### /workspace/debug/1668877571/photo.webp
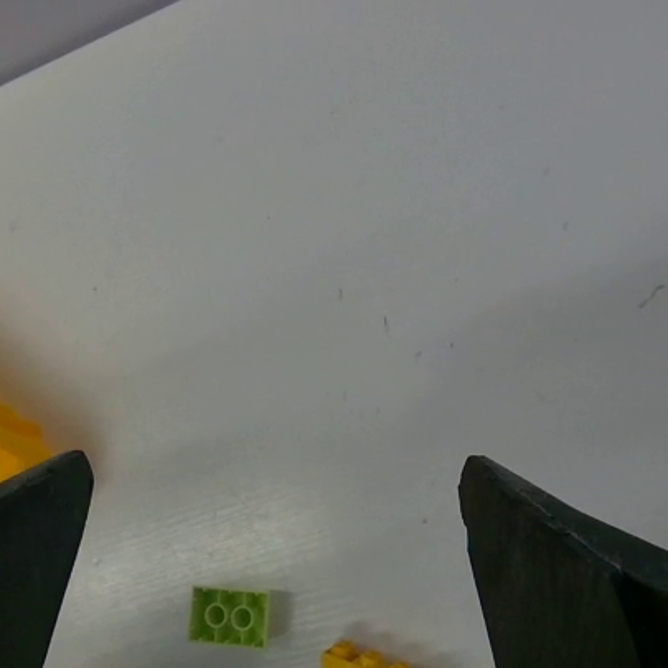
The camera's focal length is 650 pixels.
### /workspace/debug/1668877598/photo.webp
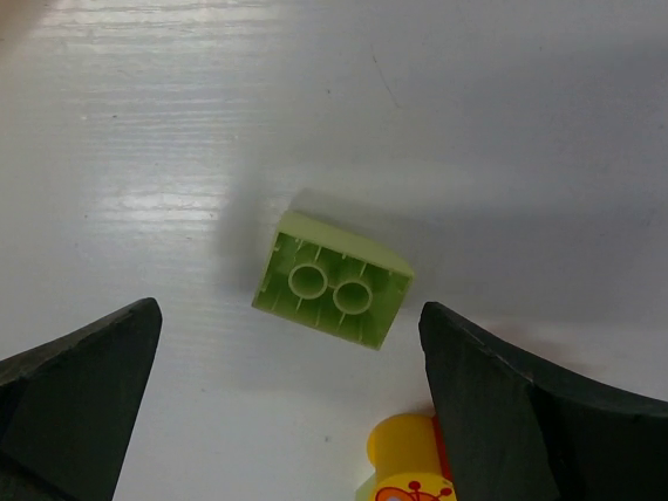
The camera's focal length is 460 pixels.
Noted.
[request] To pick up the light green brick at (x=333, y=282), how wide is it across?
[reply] 4.7 cm
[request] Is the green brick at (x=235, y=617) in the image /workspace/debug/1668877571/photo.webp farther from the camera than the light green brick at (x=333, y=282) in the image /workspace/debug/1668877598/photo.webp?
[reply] yes
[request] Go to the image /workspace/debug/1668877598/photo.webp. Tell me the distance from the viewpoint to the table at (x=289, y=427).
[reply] 20.5 cm
